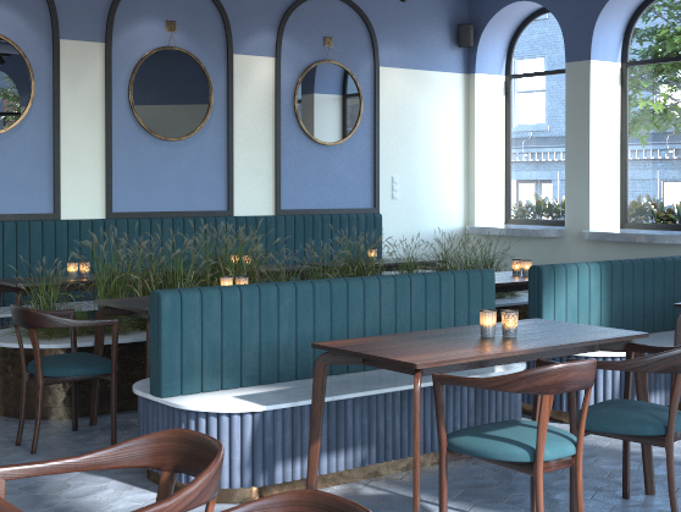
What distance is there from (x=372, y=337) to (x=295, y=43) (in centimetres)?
620

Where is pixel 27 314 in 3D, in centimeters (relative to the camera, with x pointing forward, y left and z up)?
(580, 167, -31)

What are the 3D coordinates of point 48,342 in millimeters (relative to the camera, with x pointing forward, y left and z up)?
(6695, 1801, -532)

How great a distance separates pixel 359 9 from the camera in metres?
11.0

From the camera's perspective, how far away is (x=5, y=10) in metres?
8.80

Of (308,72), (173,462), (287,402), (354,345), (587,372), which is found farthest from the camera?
(308,72)

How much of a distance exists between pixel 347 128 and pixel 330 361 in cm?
650

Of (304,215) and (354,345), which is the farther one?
(304,215)

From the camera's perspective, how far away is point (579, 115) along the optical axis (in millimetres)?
10775

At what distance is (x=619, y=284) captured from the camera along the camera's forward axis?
23.2ft

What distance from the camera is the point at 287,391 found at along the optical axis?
17.2 ft

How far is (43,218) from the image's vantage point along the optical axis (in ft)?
29.8

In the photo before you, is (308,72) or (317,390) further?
(308,72)

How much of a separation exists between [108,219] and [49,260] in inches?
25.2

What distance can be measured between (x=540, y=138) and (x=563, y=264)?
210 inches

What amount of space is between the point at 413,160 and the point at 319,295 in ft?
20.2

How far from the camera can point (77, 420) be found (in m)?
6.41

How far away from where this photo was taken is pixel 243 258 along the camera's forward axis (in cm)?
815

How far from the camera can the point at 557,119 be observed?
1165 centimetres

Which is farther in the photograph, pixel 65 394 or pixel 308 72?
pixel 308 72

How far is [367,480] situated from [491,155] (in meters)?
7.31

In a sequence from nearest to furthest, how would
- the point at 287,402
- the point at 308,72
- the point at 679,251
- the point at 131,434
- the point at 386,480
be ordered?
the point at 287,402 < the point at 386,480 < the point at 131,434 < the point at 679,251 < the point at 308,72

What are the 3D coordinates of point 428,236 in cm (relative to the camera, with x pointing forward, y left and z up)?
(1176, -96, 21)
